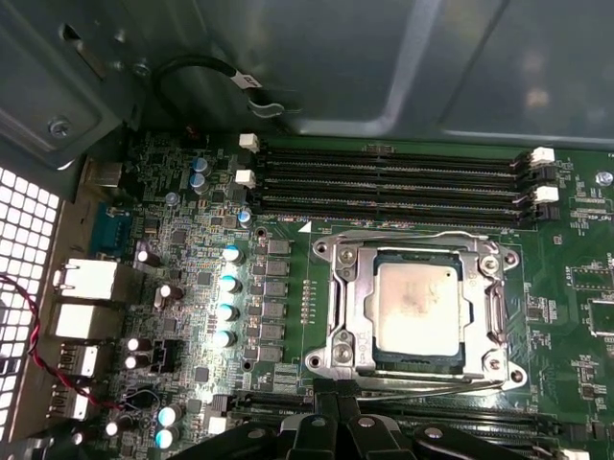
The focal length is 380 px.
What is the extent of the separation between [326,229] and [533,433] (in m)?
0.13

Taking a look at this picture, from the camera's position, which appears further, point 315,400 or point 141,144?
point 141,144

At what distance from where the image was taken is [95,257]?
18.8 centimetres

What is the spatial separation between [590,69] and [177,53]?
16.7cm

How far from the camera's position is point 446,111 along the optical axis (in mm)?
183

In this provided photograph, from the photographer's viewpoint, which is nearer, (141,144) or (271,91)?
(271,91)

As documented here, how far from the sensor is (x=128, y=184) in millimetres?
191

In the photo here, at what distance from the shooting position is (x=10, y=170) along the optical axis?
0.458 ft

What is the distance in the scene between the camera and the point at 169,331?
186 millimetres

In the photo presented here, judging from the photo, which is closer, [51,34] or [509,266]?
[51,34]

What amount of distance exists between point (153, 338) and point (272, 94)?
134 millimetres

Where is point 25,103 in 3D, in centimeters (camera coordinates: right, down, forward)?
(-9.5, -4.5, 12.6)

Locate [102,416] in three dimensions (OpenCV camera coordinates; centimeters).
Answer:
(-9.4, 8.4, 17.3)

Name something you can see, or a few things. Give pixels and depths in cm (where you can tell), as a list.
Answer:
- thin wire lever (413, 235)
- silver cpu cover (350, 307): 18.1 cm

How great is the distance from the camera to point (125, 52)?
0.502 feet

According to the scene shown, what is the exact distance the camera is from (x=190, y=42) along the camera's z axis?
0.15 m

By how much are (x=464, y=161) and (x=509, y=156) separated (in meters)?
0.03

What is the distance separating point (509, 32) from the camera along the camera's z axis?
5.27 inches
